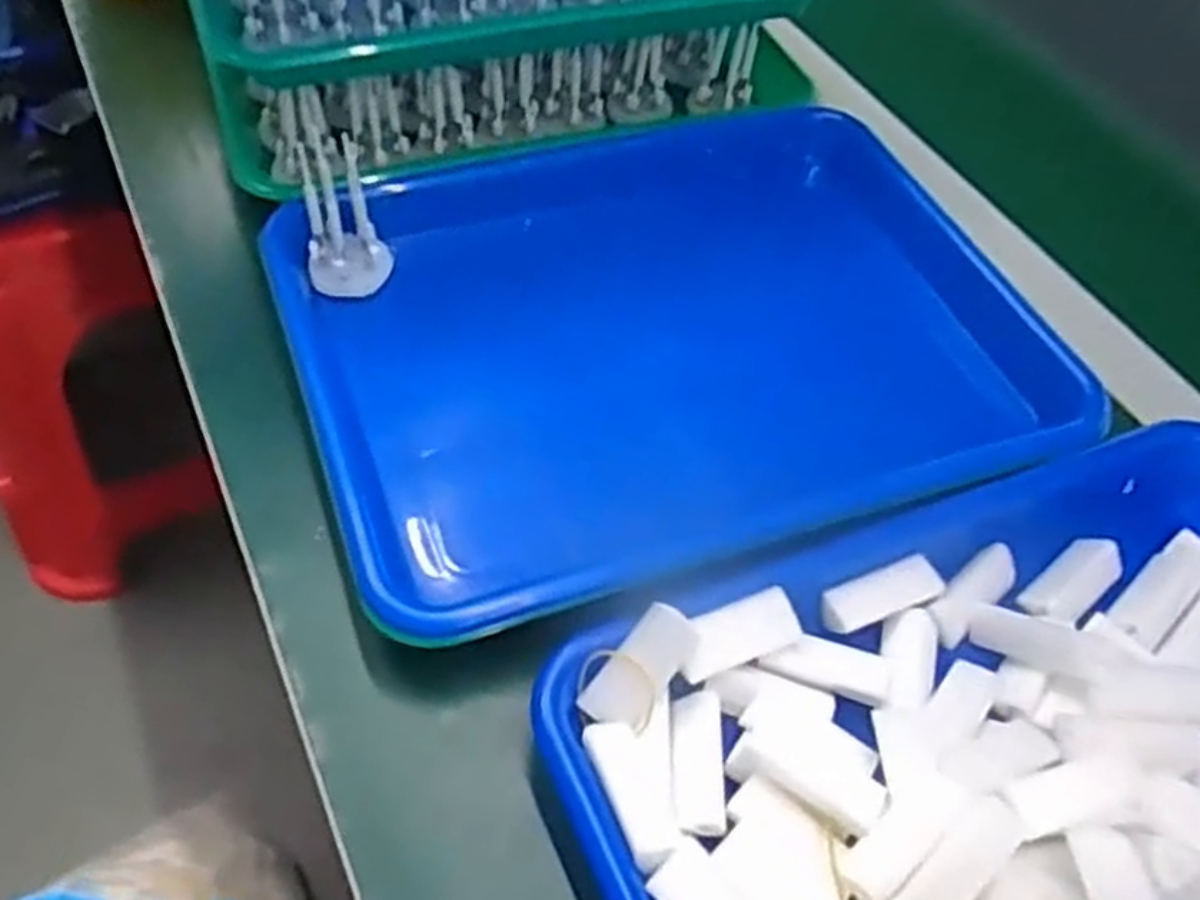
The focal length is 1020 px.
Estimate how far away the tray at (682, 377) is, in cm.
48.6
